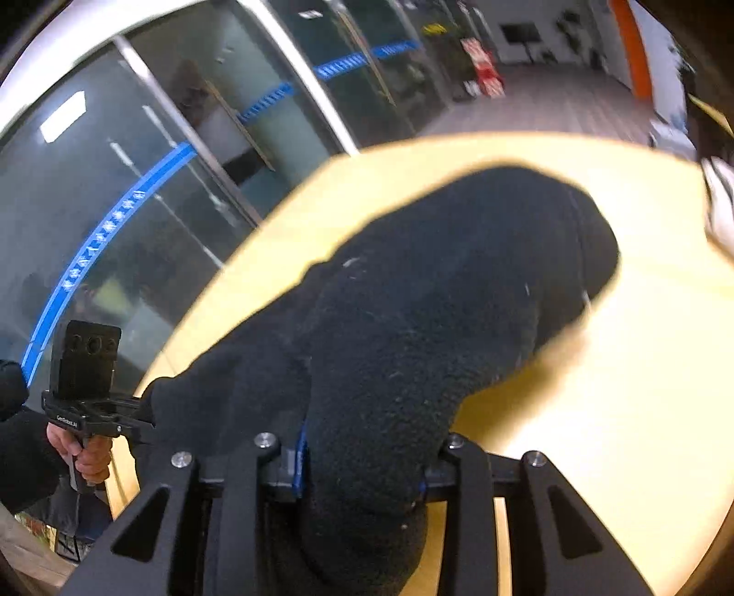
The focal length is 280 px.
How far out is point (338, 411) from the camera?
0.081m

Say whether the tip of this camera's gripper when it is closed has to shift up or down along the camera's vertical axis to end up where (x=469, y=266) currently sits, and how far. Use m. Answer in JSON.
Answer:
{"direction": "up", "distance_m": 0.053}

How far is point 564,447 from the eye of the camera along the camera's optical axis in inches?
5.32

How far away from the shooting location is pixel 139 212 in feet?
3.828

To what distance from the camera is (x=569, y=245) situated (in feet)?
0.320

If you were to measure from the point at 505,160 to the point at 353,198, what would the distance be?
29.2 cm

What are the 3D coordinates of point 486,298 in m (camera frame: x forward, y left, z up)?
(0.090, -0.045, 0.005)

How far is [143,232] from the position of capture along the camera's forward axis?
1.221m

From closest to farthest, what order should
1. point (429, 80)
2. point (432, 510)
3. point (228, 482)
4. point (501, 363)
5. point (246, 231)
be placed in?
1. point (228, 482)
2. point (501, 363)
3. point (432, 510)
4. point (246, 231)
5. point (429, 80)

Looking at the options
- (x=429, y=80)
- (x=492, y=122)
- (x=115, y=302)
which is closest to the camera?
(x=115, y=302)

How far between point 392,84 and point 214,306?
10.151 feet

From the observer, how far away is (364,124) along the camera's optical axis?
2.197m

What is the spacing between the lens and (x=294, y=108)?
175.6cm

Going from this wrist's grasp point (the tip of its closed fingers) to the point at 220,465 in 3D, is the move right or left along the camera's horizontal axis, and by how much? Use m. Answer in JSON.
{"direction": "left", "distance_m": 0.043}

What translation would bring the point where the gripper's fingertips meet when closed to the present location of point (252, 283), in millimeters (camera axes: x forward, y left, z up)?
(352, 189, 87)

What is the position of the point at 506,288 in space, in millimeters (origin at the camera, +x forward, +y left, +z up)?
(92, -55, 9)

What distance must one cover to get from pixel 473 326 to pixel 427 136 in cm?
329.3

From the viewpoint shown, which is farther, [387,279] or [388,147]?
[388,147]

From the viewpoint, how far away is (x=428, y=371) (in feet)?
0.267

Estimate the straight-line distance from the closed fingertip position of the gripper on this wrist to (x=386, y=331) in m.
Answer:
0.050

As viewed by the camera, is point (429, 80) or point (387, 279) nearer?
point (387, 279)

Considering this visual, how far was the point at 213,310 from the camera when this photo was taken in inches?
19.80

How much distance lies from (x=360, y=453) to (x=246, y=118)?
2848 millimetres

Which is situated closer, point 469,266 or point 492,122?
point 469,266

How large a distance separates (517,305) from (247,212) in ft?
5.925

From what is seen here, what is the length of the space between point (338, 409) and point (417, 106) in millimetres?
3720

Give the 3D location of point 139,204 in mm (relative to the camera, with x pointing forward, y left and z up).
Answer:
(1155, 1237, 611)
